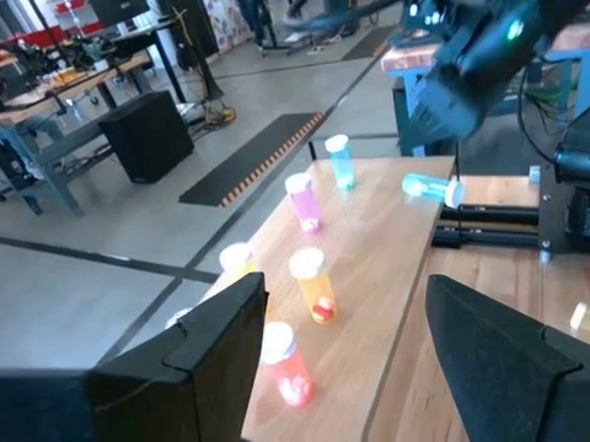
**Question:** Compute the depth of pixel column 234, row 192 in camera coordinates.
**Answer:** 281.6 centimetres

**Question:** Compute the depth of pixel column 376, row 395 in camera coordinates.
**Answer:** 26.3 centimetres

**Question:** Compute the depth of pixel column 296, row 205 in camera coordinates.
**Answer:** 42.7 centimetres

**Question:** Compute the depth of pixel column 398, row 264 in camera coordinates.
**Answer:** 35.8 centimetres

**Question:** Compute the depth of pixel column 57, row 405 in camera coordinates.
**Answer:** 3.5 centimetres

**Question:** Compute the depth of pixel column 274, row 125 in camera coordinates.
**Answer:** 362.7 centimetres

